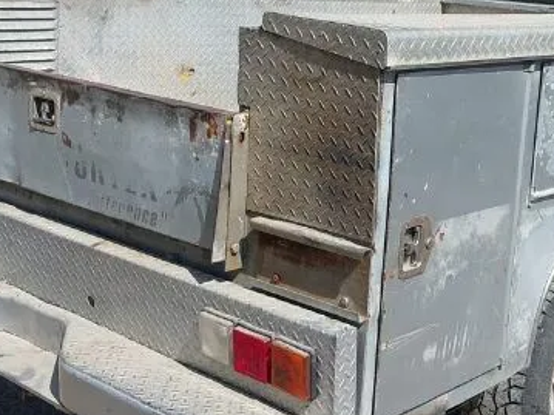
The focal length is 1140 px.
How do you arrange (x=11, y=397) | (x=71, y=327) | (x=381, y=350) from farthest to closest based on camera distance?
(x=11, y=397) > (x=71, y=327) > (x=381, y=350)

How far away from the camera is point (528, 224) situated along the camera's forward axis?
3.24 m

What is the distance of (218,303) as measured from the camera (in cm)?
306

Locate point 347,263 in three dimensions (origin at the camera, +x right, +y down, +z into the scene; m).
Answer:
(0.17, 0.14, 2.80)

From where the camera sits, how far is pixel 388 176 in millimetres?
2740

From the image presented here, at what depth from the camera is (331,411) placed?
9.27 ft

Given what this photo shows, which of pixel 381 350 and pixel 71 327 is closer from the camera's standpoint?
pixel 381 350

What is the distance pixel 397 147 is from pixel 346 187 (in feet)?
0.52

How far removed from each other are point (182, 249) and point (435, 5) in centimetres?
275

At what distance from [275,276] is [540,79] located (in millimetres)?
921

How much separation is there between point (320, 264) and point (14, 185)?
1.32m

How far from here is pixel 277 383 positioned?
2.92 meters

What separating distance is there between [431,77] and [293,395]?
2.83ft

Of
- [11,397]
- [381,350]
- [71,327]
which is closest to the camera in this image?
[381,350]

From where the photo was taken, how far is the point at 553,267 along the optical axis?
134 inches

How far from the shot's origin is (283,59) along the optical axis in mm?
2886

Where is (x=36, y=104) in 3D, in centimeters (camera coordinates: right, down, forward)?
(-73, -32, 357)

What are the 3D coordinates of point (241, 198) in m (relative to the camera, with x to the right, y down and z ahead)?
(-0.09, -0.02, 3.00)

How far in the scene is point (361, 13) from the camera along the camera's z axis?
529cm

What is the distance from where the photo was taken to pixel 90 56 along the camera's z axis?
4.48 metres

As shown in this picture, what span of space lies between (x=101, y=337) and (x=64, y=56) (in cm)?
141
